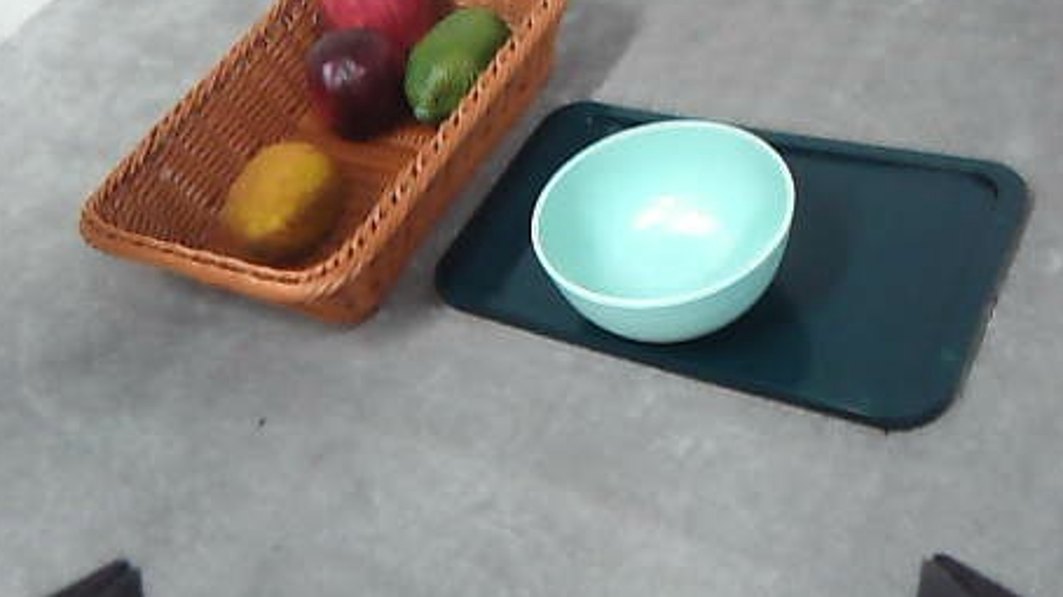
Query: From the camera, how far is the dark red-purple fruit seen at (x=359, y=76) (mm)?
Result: 608 millimetres
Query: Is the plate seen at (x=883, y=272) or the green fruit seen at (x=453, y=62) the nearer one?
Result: the plate
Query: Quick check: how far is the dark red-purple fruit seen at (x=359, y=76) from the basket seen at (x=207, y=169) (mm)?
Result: 110 millimetres
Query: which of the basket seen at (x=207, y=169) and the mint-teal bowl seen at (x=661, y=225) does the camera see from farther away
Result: the basket
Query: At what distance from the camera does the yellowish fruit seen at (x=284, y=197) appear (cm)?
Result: 55.0 centimetres
